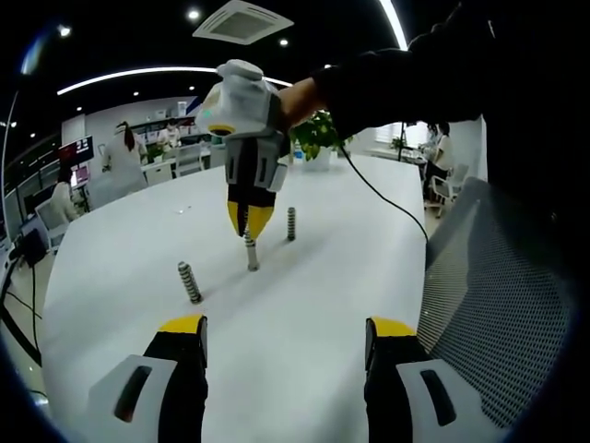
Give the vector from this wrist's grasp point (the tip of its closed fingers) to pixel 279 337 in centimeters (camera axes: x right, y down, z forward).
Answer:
(-1.5, 5.2, 6.3)

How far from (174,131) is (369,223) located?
4887 millimetres

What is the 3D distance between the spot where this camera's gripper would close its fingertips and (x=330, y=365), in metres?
0.08

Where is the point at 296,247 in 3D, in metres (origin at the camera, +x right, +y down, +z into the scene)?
(0.010, 0.031, 0.331)

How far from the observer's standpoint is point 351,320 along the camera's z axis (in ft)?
0.64

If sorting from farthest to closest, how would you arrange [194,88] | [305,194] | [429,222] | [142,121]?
[194,88] > [142,121] > [429,222] > [305,194]

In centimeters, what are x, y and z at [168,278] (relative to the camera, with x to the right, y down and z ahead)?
(-18.8, 7.5, 25.2)

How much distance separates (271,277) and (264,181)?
131 millimetres

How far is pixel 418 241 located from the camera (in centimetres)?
33.9

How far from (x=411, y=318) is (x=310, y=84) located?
31.5cm

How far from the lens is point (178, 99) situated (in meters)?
3.94

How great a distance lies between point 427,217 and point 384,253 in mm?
2886

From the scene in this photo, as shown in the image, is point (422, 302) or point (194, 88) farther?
point (194, 88)

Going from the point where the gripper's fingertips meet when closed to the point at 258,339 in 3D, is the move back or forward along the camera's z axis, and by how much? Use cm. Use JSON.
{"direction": "forward", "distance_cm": 6.1}

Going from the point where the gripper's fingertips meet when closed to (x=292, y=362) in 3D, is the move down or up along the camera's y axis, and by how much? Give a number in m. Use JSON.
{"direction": "down", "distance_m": 0.066}

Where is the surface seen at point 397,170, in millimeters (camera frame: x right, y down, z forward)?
(743, -411, 1164)

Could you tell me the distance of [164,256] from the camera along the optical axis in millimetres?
303

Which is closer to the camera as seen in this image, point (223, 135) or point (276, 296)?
point (223, 135)

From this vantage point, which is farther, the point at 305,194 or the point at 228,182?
the point at 305,194

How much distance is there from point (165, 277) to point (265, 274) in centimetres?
16.1

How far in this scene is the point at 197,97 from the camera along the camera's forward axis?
4.32m

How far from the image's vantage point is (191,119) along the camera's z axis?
428.8 cm

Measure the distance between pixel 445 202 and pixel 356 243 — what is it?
3.83 metres

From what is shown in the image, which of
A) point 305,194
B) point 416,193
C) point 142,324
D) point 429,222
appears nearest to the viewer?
point 142,324

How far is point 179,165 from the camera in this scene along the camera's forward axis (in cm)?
251.9

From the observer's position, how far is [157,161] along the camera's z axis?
264.1 cm

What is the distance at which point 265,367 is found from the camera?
0.482 feet
